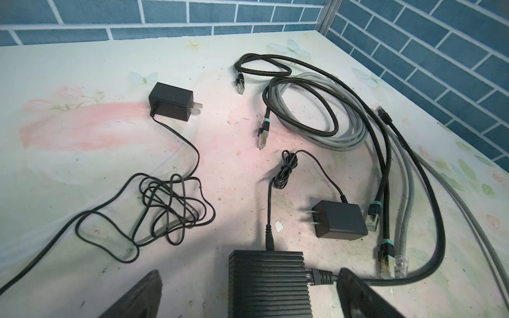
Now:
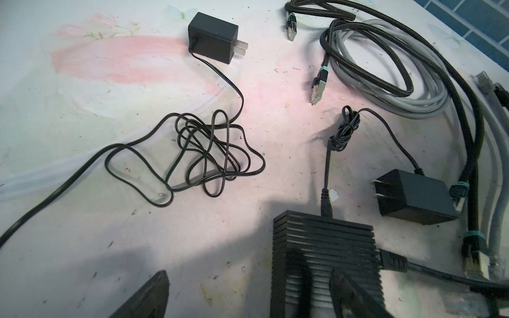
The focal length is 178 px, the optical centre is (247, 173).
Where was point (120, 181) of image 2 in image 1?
[90, 244]
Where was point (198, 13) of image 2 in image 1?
[157, 84]
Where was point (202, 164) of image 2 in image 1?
[165, 217]
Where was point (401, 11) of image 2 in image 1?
[330, 60]
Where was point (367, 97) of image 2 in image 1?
[304, 137]
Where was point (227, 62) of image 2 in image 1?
[186, 120]
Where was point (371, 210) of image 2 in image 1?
[309, 235]
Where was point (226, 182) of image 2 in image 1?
[186, 230]
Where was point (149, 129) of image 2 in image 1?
[116, 191]
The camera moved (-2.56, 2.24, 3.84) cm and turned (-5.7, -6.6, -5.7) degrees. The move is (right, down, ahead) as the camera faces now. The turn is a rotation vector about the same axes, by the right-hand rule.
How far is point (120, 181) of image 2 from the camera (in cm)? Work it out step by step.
Same point in image 1: (90, 244)
Lens distortion: small, but non-square pixels can throw off triangulation
Depth by eye ≈ 13.8 cm
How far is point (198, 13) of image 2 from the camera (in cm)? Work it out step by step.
Same point in image 1: (157, 84)
Lens distortion: small, but non-square pixels can throw off triangulation
Depth by eye ≈ 20.5 cm
